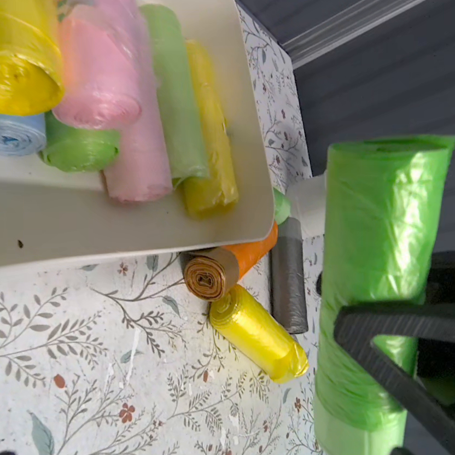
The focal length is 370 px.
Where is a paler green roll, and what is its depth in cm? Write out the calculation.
Location: (179, 108)
Edge pixels: (159, 5), (191, 176)
Size in the image = √((191 - 159)² + (176 - 5)²) = 174 px
True size ≈ 13.9 cm
Distance from the camera = focal length × true size / size in the image = 370 × 13.9 / 174 = 29.6 cm
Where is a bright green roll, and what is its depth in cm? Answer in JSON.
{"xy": [386, 176], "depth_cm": 12.8}
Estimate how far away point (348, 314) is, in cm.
14.4
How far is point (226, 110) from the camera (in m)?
0.373
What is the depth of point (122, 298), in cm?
28.9
